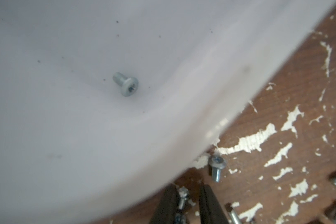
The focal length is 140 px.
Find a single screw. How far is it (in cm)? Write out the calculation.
Pixel: (126, 84)
Endpoints: (121, 74), (133, 93)
Size in the image = √((133 - 121)² + (93 - 74)²) = 22 px
Physical size ≈ 1.2 cm
Distance = focal length × physical size / size in the image = 140 × 1.2 / 22 = 7.6 cm
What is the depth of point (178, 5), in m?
0.078
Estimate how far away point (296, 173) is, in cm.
10.1
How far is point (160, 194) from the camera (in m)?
0.096
